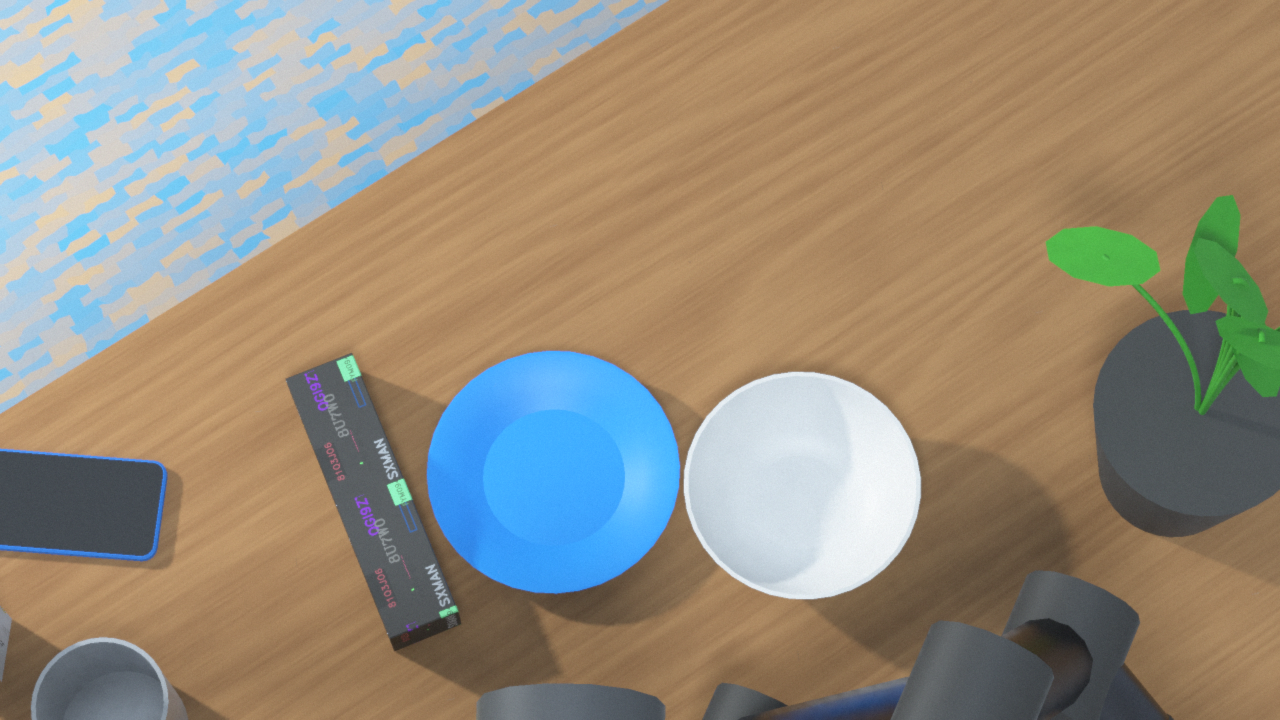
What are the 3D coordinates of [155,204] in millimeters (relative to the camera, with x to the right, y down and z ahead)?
(-504, -162, 3087)

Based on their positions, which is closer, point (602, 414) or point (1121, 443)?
point (1121, 443)

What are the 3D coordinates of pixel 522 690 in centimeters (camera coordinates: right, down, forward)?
(-6.0, 16.9, 152.0)

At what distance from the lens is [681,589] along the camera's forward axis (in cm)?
206.2

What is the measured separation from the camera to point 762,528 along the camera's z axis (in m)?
2.072

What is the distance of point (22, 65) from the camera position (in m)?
3.139

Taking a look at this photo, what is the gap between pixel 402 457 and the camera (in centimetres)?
209.4

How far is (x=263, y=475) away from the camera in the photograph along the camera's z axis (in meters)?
2.091

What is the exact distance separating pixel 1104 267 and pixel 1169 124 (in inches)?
12.90

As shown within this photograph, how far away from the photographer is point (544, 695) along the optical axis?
1514 millimetres

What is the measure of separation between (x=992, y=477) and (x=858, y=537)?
0.350ft

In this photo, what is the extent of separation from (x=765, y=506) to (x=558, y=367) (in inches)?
6.93

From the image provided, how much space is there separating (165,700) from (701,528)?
0.379 meters

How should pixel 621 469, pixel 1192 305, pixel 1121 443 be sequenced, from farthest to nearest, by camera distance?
pixel 621 469, pixel 1121 443, pixel 1192 305

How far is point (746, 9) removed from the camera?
7.236ft

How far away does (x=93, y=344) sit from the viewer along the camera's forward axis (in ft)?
9.965

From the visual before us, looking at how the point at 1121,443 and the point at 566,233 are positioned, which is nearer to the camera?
the point at 1121,443
